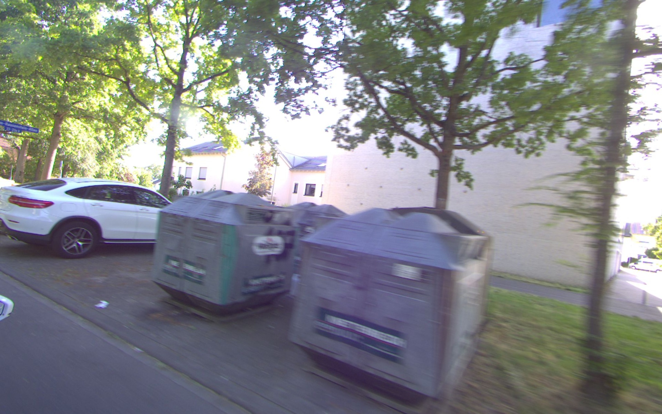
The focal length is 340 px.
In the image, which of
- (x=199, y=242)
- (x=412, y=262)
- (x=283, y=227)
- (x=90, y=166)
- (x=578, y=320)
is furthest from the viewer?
(x=90, y=166)

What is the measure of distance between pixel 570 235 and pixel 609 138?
13.6m

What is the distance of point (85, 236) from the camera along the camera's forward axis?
281 inches

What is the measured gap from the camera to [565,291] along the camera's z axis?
12022mm

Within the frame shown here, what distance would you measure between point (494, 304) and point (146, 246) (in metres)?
8.72

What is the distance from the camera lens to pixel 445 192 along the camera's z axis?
8.56 m

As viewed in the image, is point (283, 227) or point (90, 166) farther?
point (90, 166)

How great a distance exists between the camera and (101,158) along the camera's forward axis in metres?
51.8

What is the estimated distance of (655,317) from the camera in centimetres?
936

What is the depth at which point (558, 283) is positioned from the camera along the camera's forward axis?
14.3m

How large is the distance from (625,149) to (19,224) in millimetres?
8971

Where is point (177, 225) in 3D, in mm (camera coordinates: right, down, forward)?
(-2073, 124, 4561)

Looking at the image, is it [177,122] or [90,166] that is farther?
[90,166]

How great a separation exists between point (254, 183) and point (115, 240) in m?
29.7

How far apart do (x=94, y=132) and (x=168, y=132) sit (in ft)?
68.5

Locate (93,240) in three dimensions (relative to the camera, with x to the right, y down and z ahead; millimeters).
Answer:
(-4930, 478, 7025)

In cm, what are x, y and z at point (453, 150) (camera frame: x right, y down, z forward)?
(306, -160, 864)

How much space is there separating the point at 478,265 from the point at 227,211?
2.96 m

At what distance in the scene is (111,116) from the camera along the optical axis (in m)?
19.8

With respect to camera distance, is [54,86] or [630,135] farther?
[54,86]

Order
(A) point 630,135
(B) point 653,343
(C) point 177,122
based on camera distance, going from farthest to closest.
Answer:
(C) point 177,122, (B) point 653,343, (A) point 630,135

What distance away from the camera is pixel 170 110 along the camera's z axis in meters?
14.9

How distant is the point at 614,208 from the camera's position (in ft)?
10.6
